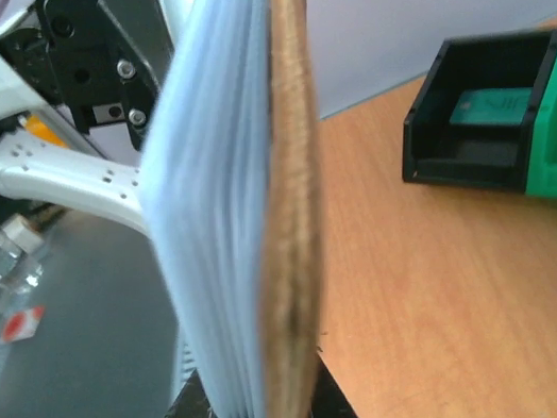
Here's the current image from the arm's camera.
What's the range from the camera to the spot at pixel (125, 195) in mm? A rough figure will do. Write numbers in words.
Four hundred sixteen millimetres
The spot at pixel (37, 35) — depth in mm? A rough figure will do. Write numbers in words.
Two hundred fifty-six millimetres
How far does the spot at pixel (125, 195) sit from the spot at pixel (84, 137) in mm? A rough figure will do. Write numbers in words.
Three hundred fifty-one millimetres
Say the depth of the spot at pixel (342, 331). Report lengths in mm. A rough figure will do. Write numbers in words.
Four hundred twenty-one millimetres
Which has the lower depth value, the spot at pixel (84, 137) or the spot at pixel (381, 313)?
The spot at pixel (381, 313)
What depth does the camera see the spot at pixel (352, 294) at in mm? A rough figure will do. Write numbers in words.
Four hundred forty-three millimetres
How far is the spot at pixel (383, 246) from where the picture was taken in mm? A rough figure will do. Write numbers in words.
Four hundred sixty-three millimetres
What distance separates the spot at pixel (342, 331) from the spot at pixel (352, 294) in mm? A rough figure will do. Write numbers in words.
Forty-two millimetres
